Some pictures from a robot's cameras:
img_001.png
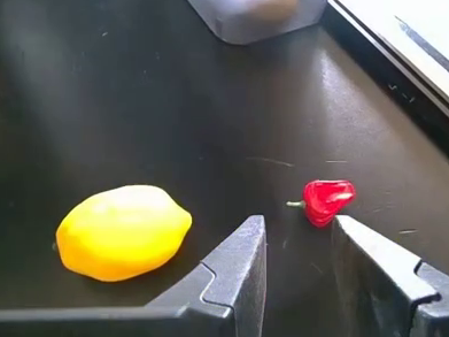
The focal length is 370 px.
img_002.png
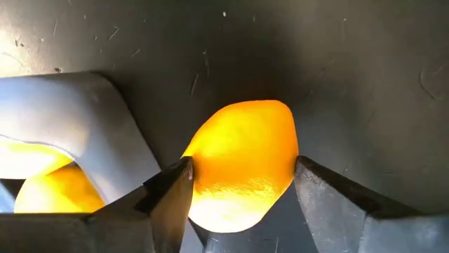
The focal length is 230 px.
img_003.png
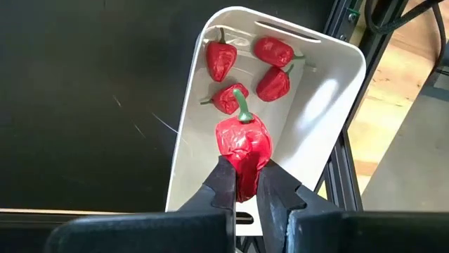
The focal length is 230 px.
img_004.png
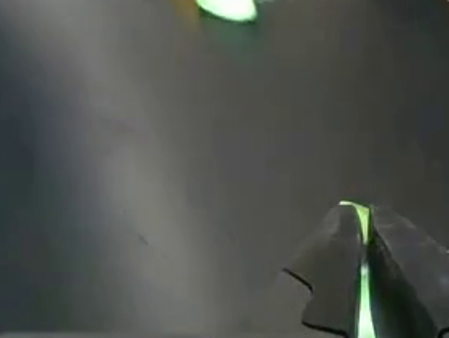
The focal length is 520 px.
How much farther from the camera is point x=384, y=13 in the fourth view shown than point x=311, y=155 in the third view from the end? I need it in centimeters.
17.8 centimeters
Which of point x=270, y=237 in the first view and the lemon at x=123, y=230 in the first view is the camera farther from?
Point x=270, y=237 in the first view
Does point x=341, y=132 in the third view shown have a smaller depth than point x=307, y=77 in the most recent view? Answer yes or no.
Yes
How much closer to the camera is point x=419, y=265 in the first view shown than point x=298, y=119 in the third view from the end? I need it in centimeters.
5.3 centimeters
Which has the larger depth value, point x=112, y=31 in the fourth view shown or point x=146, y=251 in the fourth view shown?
Point x=112, y=31 in the fourth view shown
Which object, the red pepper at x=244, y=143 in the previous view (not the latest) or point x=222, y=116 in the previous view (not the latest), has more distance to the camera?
Point x=222, y=116 in the previous view (not the latest)
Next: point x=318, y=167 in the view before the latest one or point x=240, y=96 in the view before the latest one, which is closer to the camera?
Point x=240, y=96 in the view before the latest one
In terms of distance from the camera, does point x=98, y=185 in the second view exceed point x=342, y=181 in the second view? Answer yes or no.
Yes
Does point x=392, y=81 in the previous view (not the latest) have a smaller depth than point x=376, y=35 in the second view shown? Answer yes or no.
No
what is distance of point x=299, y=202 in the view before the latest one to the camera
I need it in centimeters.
6.3 centimeters
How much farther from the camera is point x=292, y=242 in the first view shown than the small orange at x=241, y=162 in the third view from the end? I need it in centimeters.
14.9 centimeters
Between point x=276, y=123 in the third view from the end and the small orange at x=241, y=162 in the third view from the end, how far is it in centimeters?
2.3 centimeters
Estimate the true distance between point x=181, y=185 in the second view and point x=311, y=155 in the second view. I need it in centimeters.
8.1 centimeters
